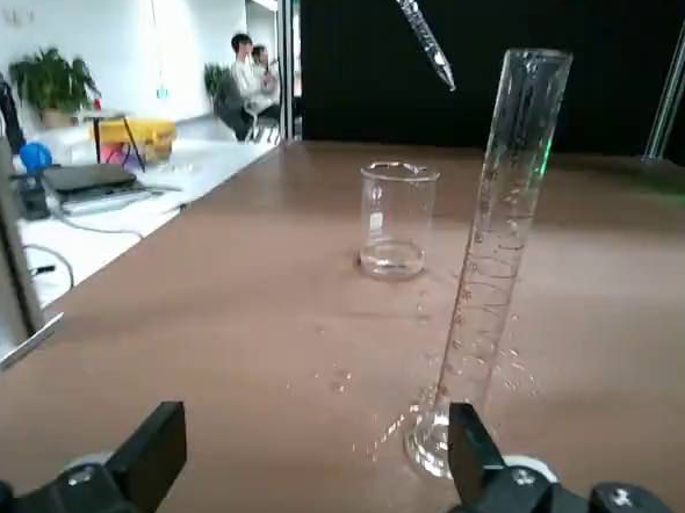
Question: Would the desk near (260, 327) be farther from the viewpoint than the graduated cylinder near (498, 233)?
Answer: Yes.

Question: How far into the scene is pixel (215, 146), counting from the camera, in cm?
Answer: Approximately 134.6 centimetres.

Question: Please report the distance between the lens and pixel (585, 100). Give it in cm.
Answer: Approximately 137.0 centimetres.

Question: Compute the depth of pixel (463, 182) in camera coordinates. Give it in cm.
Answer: Approximately 99.7 centimetres.

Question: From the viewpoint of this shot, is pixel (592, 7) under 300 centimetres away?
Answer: Yes.

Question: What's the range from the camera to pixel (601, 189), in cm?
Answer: Approximately 97.0 centimetres.

